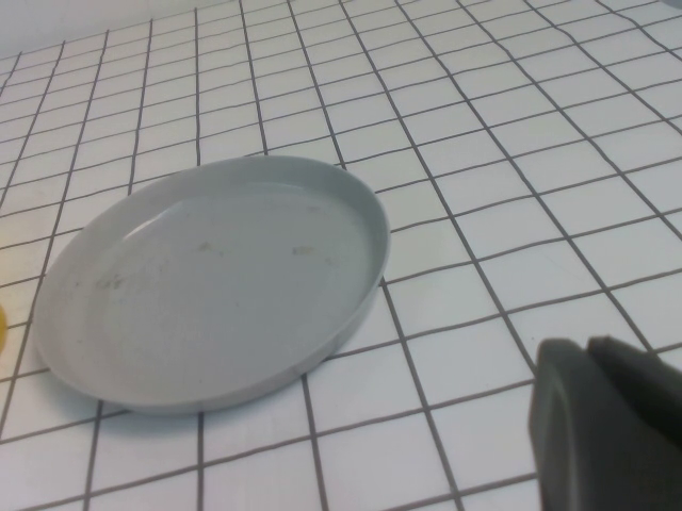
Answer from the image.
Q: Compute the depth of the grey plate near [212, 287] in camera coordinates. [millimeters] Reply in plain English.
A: The image puts the grey plate near [212, 287] at a depth of 353 millimeters.
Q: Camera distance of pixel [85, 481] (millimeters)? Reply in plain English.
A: The distance between the camera and pixel [85, 481] comes out to 280 millimeters.
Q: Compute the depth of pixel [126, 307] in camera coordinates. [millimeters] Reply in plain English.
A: Judging by eye, pixel [126, 307] is 354 millimeters from the camera.
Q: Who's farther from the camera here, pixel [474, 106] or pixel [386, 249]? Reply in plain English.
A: Of pixel [474, 106] and pixel [386, 249], the one with the larger depth is pixel [474, 106].
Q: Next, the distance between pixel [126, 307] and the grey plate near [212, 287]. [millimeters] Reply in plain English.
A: A straight line from pixel [126, 307] to the grey plate near [212, 287] would be 48 millimeters long.
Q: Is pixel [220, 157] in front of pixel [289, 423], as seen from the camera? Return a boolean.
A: false
